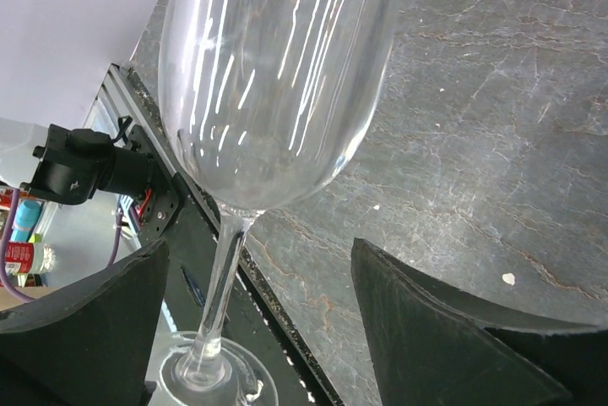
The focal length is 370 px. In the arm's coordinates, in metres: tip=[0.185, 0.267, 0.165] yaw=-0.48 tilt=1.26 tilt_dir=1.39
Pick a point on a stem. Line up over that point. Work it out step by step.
Stem: at (202, 368)
Spot straight below the gripper: (406, 268)
Error right in the picture: about -0.018 m
Error up in the picture: about -0.047 m
Picture right, in the arm's axes = (cos(yaw), sin(yaw)) = (cos(-0.48), sin(-0.48)) = (0.887, -0.462)
Picture up, in the arm's axes = (-sin(yaw), cos(yaw)) = (0.462, 0.887)
Move = error right * picture right + error up * picture up = -0.018 * (0.887, -0.462) + (-0.047) * (0.462, 0.887) = (-0.038, -0.033) m
New position = tip + move = (0.185, 0.267) + (-0.038, -0.033) = (0.147, 0.234) m
Distance to move = sqrt((-0.038)^2 + (-0.033)^2) = 0.050 m
Lined up before the move (within 0.02 m)? 0.050 >= 0.02, so no
